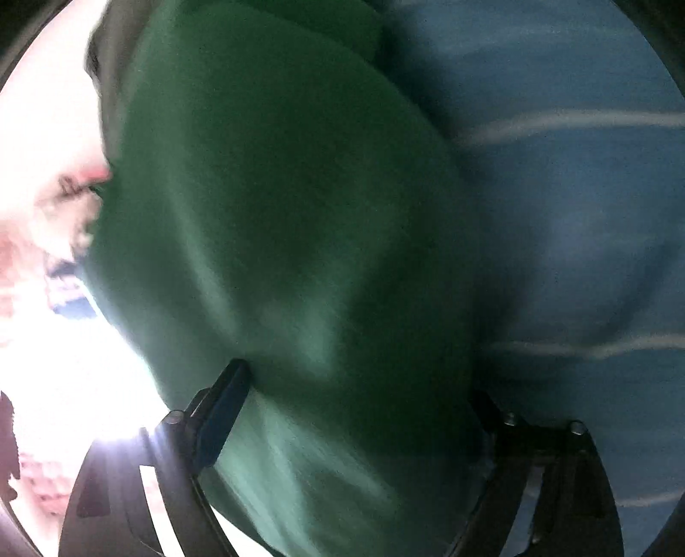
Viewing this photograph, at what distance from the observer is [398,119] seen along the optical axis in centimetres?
6.2

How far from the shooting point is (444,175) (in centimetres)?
6.7

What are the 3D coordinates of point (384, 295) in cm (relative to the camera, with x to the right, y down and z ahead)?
(1.2, 0.3, 7.6)

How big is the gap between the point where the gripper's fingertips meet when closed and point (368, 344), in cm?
5.3

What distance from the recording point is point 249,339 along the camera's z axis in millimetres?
100

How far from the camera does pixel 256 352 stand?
10.0 cm

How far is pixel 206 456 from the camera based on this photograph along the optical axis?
65 mm

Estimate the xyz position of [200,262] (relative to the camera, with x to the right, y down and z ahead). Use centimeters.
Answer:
(-5.7, -1.0, 9.9)

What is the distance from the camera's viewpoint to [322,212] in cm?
7.5

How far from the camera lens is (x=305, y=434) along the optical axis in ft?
0.316

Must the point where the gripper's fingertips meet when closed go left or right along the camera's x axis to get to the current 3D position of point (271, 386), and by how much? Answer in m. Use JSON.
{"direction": "left", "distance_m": 0.029}

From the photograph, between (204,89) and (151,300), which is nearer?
(204,89)

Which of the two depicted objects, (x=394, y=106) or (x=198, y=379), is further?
(x=198, y=379)

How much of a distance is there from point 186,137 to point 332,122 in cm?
5.9

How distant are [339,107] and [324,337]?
68 millimetres

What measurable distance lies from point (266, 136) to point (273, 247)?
0.117 feet

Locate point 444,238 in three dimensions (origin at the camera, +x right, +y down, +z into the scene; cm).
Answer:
(2.8, -1.4, 7.2)

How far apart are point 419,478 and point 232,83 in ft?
0.504

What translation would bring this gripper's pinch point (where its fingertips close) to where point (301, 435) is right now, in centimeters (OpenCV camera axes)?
(-1.8, 2.4, -3.1)

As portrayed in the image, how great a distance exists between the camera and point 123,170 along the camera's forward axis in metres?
0.095

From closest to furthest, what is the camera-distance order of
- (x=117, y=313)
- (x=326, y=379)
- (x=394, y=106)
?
1. (x=394, y=106)
2. (x=326, y=379)
3. (x=117, y=313)

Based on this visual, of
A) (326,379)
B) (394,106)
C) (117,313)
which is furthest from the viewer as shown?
(117,313)

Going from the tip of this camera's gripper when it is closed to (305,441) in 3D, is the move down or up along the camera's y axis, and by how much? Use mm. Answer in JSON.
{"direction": "down", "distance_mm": 26}

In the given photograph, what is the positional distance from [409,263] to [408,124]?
0.038 meters

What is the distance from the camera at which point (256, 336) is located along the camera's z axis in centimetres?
9.8

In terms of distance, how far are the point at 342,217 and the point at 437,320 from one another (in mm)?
40

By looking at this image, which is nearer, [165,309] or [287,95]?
[287,95]
